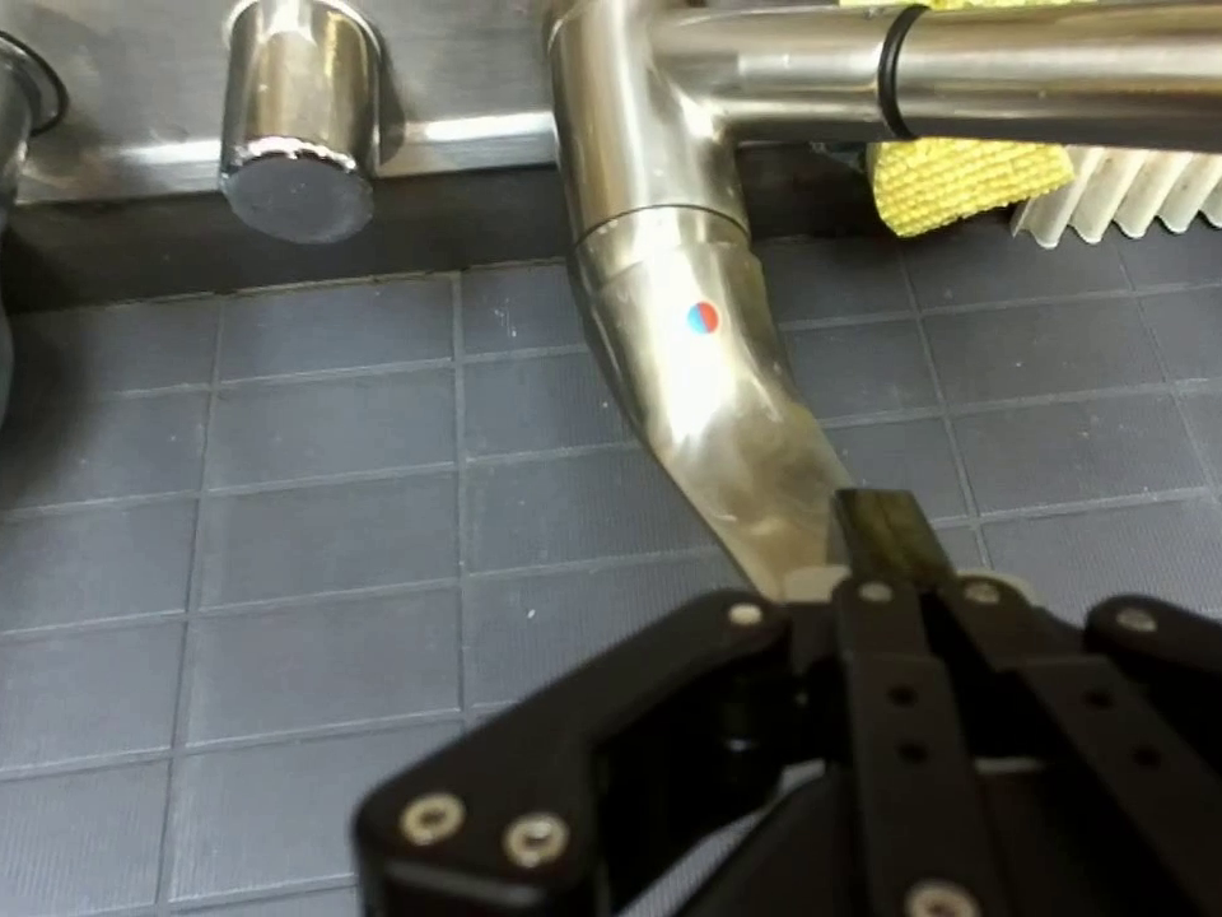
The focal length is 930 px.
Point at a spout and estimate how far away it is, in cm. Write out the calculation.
Pixel: (667, 269)
Edges: (637, 434), (786, 371)
Size in the image = √((786 - 637)² + (434 - 371)²) = 162 px
Actual size ≈ 4.1 cm
Distance from the camera = focal length × actual size / size in the image = 930 × 4.1 / 162 = 23.5 cm
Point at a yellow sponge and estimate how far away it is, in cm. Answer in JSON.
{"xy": [945, 180], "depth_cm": 33.5}
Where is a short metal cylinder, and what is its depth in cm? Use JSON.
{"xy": [306, 52], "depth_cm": 27.7}
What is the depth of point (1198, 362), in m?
0.395
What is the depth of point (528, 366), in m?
0.391
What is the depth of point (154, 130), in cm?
32.5
